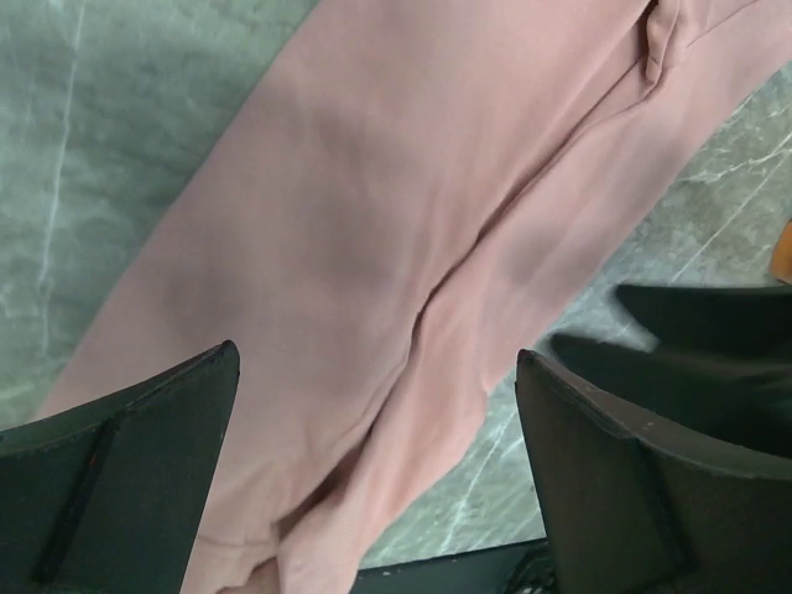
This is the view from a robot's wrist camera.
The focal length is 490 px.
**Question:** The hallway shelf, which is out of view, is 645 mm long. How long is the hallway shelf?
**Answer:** The hallway shelf is 645 mm long.

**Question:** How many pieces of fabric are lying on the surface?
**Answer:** One

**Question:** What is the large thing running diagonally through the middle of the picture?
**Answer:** A pink cloth

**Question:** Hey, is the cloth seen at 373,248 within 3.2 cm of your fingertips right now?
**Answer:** No

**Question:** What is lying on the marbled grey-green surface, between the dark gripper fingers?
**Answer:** A pinkish, creased cloth

